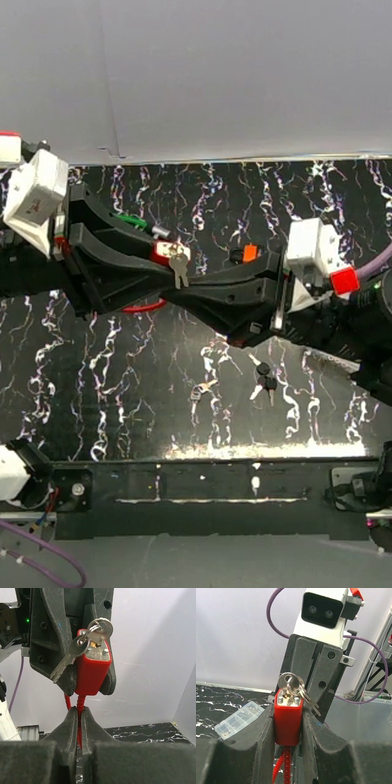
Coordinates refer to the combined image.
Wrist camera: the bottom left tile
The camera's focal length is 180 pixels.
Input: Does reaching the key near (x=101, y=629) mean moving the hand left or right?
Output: Right, as far as I can tell.
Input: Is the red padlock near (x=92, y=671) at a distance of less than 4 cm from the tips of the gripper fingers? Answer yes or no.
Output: no
